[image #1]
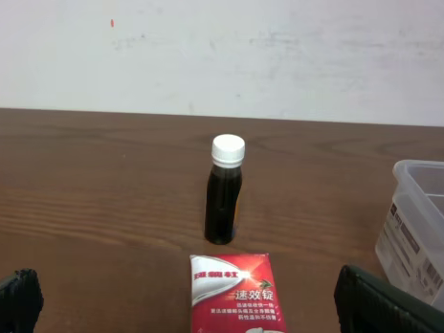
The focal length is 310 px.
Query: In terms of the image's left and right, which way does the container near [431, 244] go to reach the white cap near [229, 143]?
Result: left
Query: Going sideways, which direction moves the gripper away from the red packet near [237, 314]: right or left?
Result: left
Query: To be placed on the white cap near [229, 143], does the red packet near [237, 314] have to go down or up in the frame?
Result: up
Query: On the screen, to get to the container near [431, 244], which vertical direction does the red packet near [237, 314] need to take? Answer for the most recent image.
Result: up
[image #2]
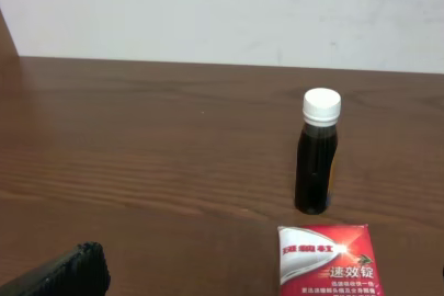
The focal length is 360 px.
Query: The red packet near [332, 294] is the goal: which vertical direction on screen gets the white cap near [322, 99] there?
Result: down
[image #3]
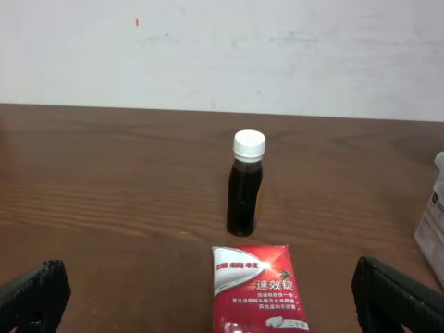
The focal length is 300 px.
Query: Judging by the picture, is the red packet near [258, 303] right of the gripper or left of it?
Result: right
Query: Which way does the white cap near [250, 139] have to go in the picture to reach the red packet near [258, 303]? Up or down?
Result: down
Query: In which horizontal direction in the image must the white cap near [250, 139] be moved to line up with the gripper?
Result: left
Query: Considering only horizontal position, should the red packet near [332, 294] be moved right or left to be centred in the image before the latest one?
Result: left
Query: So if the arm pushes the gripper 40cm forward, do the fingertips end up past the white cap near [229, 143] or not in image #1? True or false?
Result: true
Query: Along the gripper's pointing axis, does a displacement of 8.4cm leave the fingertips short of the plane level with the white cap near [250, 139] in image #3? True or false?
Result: true
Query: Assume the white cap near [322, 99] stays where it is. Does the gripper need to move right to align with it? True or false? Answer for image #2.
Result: true
